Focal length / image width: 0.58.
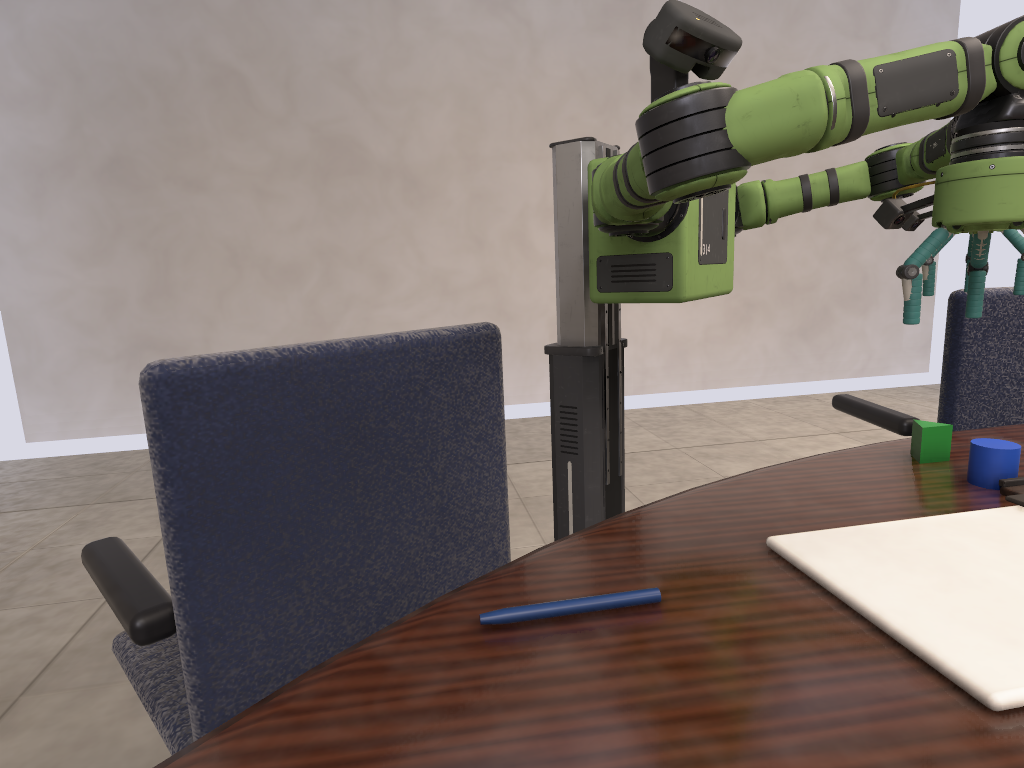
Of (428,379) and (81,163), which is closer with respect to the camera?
(428,379)

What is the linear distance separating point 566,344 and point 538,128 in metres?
3.726

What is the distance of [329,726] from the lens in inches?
15.02

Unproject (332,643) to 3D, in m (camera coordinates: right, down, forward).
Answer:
(-0.203, 0.294, 0.688)

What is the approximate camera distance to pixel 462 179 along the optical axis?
14.304ft

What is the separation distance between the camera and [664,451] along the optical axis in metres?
3.378

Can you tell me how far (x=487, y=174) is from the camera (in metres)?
4.385

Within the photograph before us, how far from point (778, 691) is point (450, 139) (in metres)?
4.395

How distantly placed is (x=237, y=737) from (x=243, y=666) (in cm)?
27.3

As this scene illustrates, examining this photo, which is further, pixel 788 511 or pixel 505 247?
pixel 505 247

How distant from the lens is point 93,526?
264.1 cm

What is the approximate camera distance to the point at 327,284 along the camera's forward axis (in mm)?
4317

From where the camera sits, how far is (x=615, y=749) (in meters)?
0.354

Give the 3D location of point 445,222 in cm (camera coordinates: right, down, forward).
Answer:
(-48.0, -116.6, 439.0)

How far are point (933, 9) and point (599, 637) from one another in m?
6.248

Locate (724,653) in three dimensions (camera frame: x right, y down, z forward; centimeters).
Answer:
(15.3, 19.4, 43.7)

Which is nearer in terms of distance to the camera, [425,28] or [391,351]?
[391,351]

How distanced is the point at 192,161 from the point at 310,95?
35.24 inches

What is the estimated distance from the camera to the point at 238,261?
13.733 ft

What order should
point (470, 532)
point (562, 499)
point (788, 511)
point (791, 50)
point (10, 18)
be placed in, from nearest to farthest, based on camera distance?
point (788, 511)
point (470, 532)
point (562, 499)
point (10, 18)
point (791, 50)

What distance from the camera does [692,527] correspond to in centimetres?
64.9

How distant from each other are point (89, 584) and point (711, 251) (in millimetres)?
2317

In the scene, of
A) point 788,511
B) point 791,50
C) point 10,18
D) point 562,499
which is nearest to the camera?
point 788,511
